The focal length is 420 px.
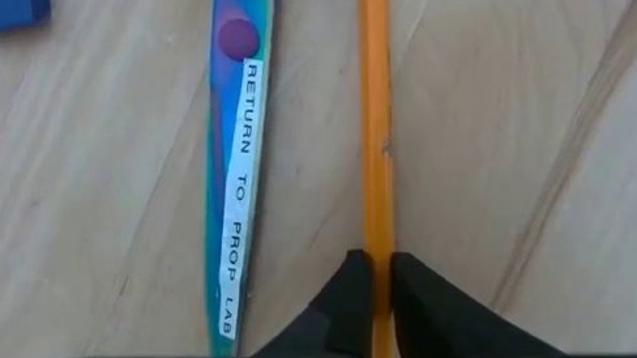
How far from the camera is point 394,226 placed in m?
0.11

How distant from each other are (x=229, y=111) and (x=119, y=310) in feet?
0.20

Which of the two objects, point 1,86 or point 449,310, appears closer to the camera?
point 449,310

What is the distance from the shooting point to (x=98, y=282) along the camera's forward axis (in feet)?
0.38

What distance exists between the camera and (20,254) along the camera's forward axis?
117 millimetres

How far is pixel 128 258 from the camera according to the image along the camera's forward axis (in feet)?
0.37

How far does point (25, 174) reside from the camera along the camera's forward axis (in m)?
0.12

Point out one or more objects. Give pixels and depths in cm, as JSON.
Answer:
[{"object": "orange pencil", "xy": [376, 130], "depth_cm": 10.3}]

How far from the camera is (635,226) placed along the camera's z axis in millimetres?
98

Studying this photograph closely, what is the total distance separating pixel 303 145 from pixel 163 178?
0.124ft

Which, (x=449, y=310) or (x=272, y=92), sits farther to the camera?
(x=272, y=92)

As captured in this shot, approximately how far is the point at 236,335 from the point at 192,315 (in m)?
0.01

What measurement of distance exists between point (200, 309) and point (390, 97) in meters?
0.07

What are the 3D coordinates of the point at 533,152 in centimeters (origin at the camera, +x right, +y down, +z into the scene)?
(5.4, -0.7, 10.2)

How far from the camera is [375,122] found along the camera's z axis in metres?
0.10

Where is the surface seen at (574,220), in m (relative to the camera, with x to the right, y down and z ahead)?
(0.064, 0.010, 0.100)

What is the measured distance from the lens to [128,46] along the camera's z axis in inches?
4.56
